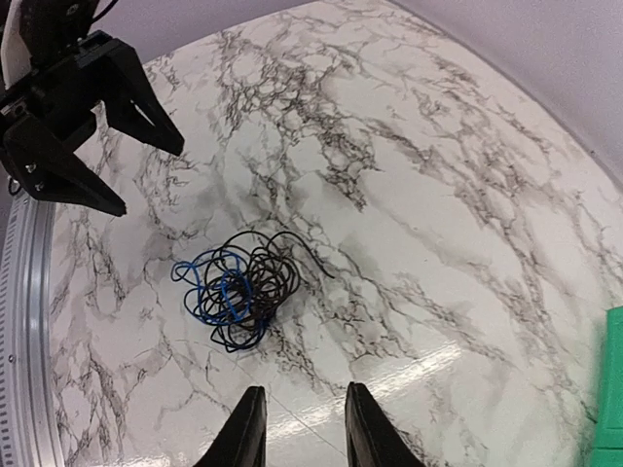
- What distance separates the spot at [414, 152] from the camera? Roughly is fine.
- I'd estimate 36 centimetres.
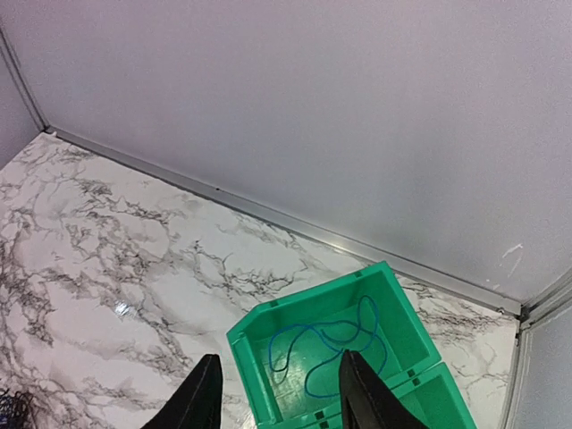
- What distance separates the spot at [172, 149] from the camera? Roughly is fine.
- I'd estimate 48 centimetres.
